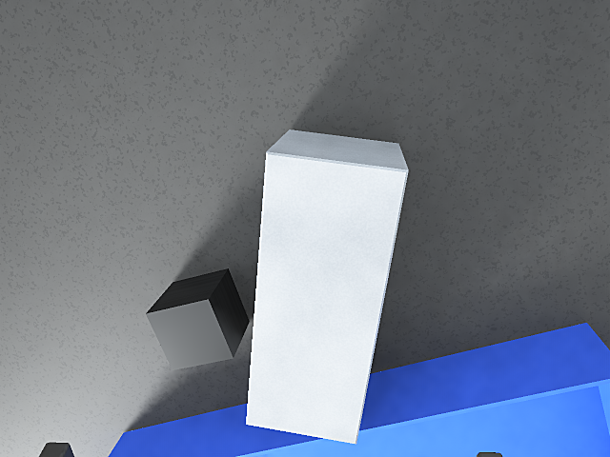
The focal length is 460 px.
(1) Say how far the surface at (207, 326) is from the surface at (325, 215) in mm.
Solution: 90 millimeters
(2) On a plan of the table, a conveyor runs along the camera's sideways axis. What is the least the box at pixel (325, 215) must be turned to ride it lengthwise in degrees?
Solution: 84°
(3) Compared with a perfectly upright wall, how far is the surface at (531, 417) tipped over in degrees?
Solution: 90°
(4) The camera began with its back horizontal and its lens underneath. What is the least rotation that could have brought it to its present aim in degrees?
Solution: 22°
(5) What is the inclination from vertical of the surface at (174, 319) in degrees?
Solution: 90°
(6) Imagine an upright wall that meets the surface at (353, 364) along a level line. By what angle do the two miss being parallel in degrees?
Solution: 90°
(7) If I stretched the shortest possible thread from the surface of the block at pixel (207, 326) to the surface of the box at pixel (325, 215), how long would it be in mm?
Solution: 13 millimeters
